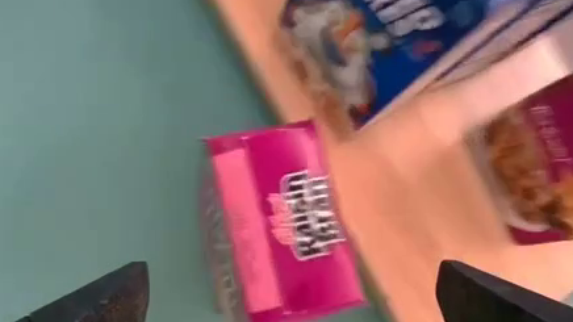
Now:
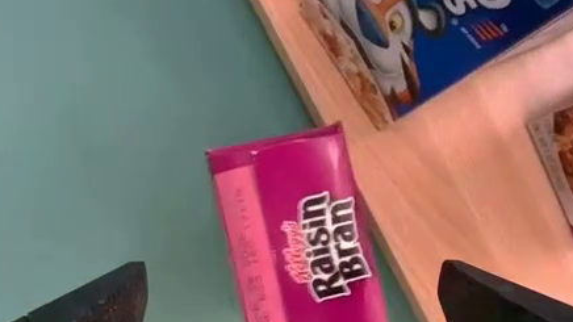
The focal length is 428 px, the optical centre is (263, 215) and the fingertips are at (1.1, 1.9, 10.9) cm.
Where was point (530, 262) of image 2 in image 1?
[475, 256]
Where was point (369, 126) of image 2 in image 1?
[335, 139]
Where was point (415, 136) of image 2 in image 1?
[374, 148]
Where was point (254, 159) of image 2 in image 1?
[244, 144]
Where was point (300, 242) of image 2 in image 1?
[283, 210]
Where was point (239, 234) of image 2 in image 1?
[233, 205]
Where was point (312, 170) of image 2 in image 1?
[292, 152]
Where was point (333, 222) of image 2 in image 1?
[311, 195]
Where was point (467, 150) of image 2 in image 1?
[416, 163]
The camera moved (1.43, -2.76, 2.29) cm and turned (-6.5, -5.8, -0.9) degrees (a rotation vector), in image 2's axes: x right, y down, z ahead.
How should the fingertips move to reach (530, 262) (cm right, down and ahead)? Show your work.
In image 1: (475, 256)
Lens distortion: small
With the camera's turn undone = (475, 256) rotated by (6.5, 5.8, 0.9) degrees = (530, 212)
Shift in y = 212 - 262 = -50 px
Pixels from centre = 212 - 215 = -3 px
Depth = (focal length * move down - pixels from centre * move ahead) / shift = (428 * (-2.76) - (-3) * 2.29) / (-50) = (-1181.28 - (-6.87)) / (-50) = -1174.41 / (-50) = 23.5 cm
Right of the camera: about 14.9 cm
Down from the camera: about 2.6 cm
From the fingertips = (right, down, depth) - fingertips = (14.9, 2.6, 23.5) - (1.1, 1.9, 10.9) = (13.8, 0.7, 12.6) cm
Between the fingers? no
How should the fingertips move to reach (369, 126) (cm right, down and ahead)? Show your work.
In image 1: (335, 139)
Lens distortion: small
With the camera's turn undone = (335, 139) rotated by (6.5, 5.8, 0.9) degrees = (385, 87)
Shift in y = 87 - 126 = -39 px
Pixels from centre = 87 - 215 = -128 px
Depth = (focal length * move down - pixels from centre * move ahead) / shift = (428 * (-2.76) - (-128) * 2.29) / (-39) = (-1181.28 - (-293.12)) / (-39) = -888.16 / (-39) = 22.8 cm
Right of the camera = (x - centre x) * depth / focal length = (369 - 263) * 22.8 / 428 = 5.6 cm
Down from the camera = (y - centre y) * depth / focal length = (126 - 215) * 22.8 / 428 = -4.7 cm
From the fingertips = (right, down, depth) - fingertips = (5.6, -4.7, 22.8) - (1.1, 1.9, 10.9) = (4.5, -6.6, 11.9) cm
Between the fingers? no
